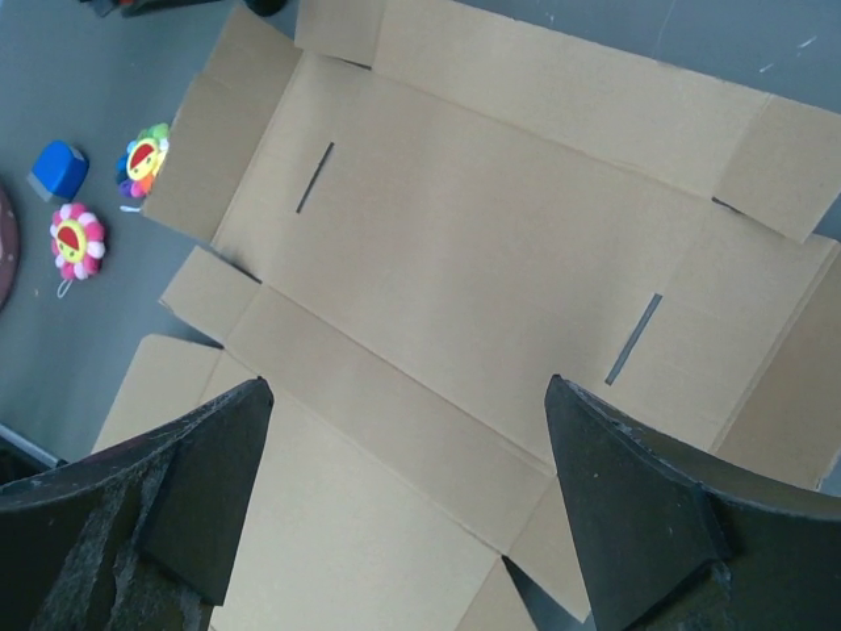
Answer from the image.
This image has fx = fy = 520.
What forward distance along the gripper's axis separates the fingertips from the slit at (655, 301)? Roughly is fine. approx. 119 mm
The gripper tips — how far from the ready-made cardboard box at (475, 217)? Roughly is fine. approx. 218 mm
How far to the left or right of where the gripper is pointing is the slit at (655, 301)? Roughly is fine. 140 mm to the right
